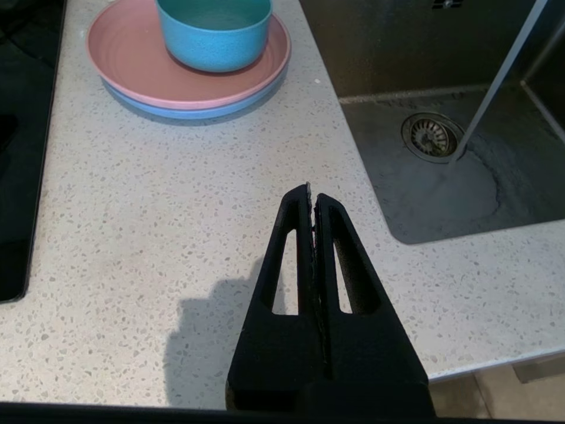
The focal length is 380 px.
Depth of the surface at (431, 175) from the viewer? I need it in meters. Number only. 0.615
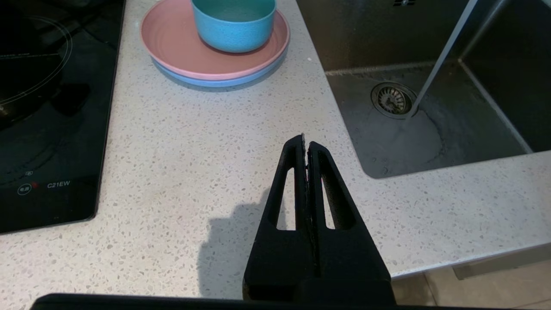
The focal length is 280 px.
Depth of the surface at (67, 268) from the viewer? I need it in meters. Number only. 0.224
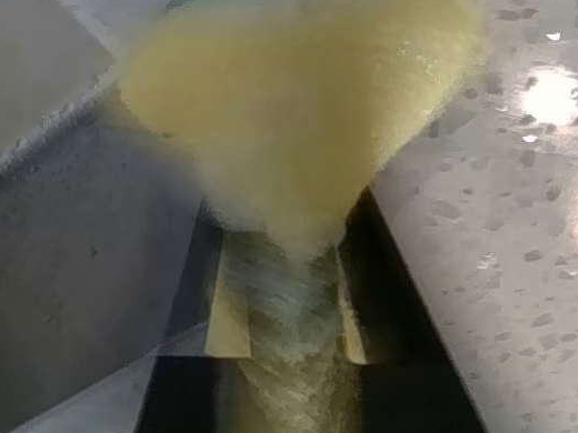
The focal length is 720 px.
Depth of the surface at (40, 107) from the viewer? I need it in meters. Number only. 0.327
